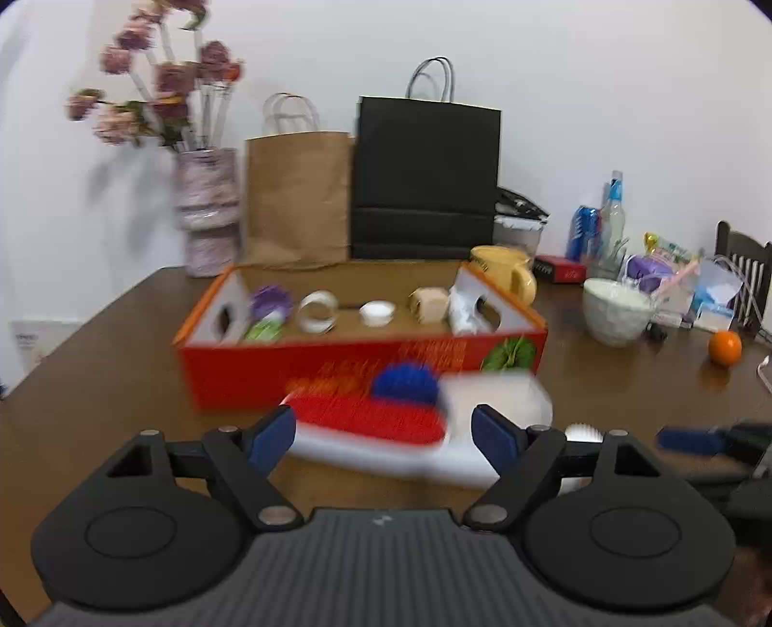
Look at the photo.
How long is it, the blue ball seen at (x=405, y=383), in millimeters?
52 mm.
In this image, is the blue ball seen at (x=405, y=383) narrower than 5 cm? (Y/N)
Y.
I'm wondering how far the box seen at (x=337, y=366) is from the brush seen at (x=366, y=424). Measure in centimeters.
5.7 cm.
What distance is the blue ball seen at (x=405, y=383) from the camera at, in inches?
10.8 in.
